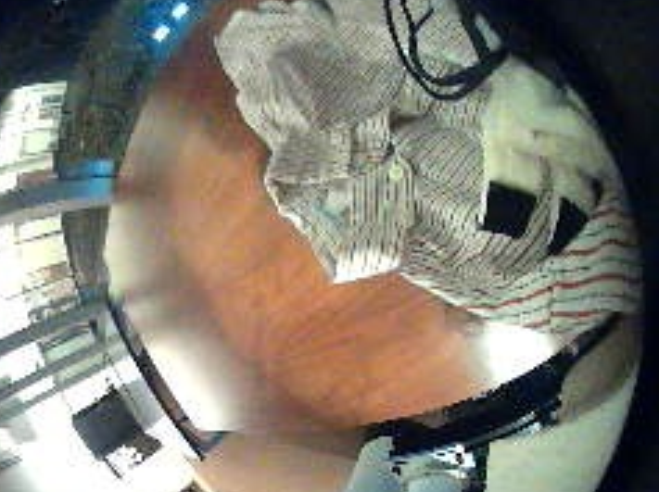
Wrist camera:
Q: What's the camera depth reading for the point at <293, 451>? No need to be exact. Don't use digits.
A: one hundred ten centimetres
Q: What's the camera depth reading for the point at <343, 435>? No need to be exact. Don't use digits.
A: ninety-seven centimetres
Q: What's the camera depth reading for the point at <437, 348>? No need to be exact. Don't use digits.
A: sixteen centimetres
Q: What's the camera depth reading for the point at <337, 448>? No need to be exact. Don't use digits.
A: ninety-eight centimetres
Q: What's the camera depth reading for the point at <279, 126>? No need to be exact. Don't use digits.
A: eighteen centimetres
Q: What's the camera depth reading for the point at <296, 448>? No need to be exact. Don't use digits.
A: one hundred nine centimetres
